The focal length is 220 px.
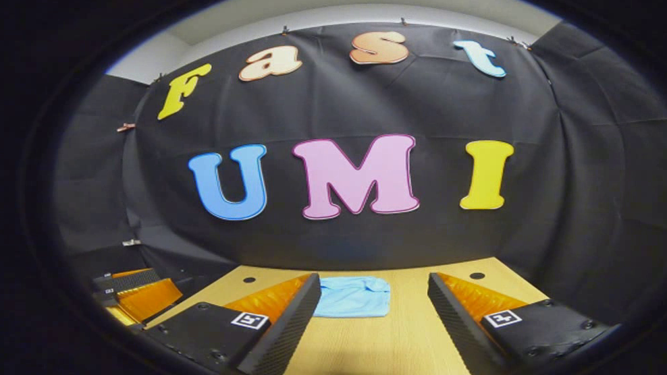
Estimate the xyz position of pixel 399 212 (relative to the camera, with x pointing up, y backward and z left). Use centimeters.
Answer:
(-8.0, -57.2, -18.1)

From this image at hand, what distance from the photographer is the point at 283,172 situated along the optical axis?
1.969 feet

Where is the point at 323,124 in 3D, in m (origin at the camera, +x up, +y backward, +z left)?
(0.189, -0.551, 0.032)

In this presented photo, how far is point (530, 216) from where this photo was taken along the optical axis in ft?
1.701

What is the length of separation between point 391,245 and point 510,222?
1.395ft

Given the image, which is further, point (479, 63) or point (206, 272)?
point (206, 272)

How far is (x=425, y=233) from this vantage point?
57.5cm

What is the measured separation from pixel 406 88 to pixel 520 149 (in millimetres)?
431

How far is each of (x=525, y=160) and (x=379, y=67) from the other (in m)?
0.574

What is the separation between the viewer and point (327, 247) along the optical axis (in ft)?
2.045

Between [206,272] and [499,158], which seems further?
[206,272]

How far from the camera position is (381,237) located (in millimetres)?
594

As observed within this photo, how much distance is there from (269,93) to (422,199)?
56.2 centimetres

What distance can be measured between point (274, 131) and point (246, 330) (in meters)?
0.588

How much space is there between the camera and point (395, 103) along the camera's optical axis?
0.514 meters

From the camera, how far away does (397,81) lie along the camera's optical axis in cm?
50.0

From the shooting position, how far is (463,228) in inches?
21.96

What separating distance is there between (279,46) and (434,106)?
21.06 inches

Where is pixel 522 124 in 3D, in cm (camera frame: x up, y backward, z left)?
(24.5, -46.6, -59.7)

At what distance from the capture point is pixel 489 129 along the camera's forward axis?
48.6cm
